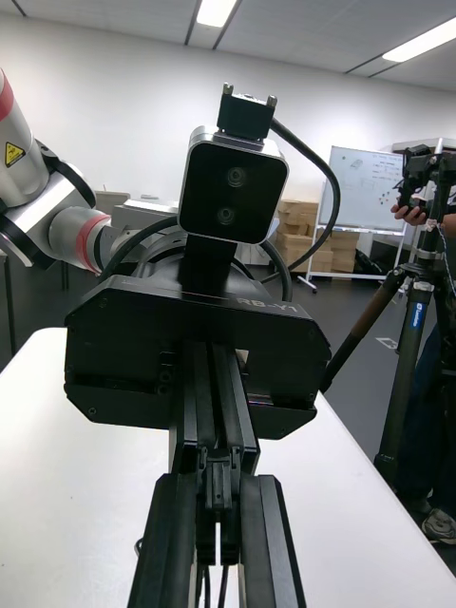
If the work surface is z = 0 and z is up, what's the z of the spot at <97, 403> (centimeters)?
The spot at <97, 403> is 34.1 centimetres above the work surface.
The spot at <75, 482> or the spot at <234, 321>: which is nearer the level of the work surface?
Of the spot at <75, 482> and the spot at <234, 321>, the spot at <75, 482> is lower.
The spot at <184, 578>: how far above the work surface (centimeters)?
Relative to the work surface, the height of the spot at <184, 578> is 36.7 centimetres.
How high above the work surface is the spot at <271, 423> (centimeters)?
Relative to the work surface, the height of the spot at <271, 423> is 33.1 centimetres.
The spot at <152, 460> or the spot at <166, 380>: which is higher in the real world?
The one that's higher is the spot at <166, 380>.
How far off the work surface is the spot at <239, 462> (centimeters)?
Relative to the work surface, the height of the spot at <239, 462> is 36.5 centimetres.
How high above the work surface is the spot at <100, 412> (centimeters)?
The spot at <100, 412> is 33.6 centimetres above the work surface.
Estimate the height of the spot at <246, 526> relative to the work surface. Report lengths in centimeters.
The spot at <246, 526> is 36.6 centimetres above the work surface.
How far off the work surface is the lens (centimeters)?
The camera is 43.5 centimetres above the work surface.
